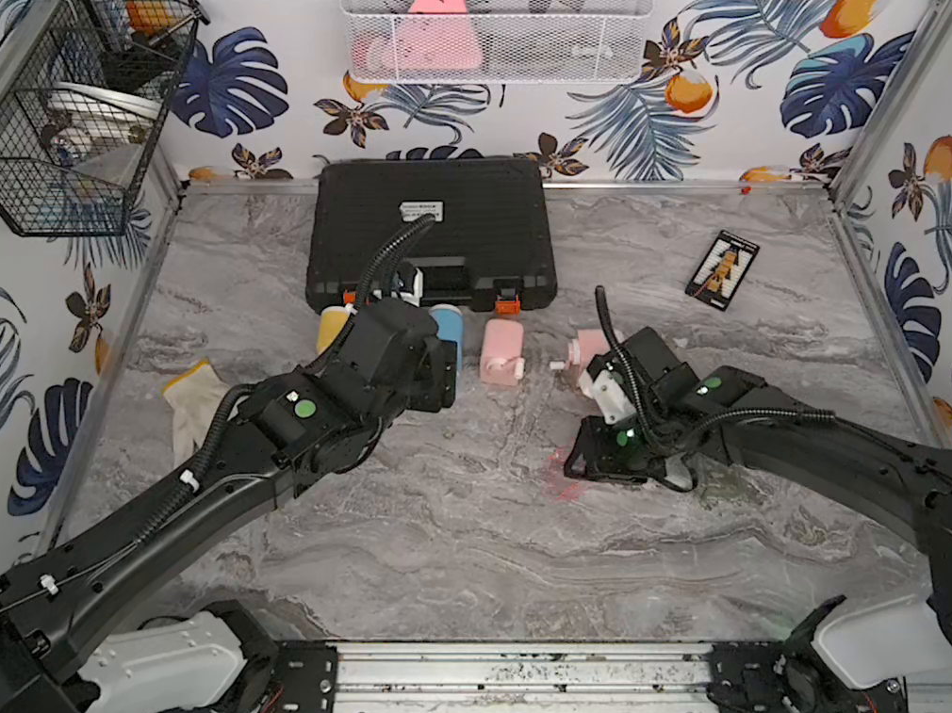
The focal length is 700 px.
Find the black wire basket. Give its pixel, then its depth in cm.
(58, 135), 85.0 cm
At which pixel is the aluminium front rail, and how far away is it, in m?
(402, 688), 0.773 m
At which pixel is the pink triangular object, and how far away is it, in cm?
(437, 34), 92.1 cm
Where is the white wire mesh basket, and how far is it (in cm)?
(409, 21), 93.4 cm
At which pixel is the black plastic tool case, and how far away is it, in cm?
(368, 216), 110.3 cm
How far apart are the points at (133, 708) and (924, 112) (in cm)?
125.1
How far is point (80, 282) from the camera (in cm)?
101.3
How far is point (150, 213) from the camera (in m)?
1.221
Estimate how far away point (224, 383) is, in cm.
99.8
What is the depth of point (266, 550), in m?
0.857
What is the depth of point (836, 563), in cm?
83.9
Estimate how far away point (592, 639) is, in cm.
79.6
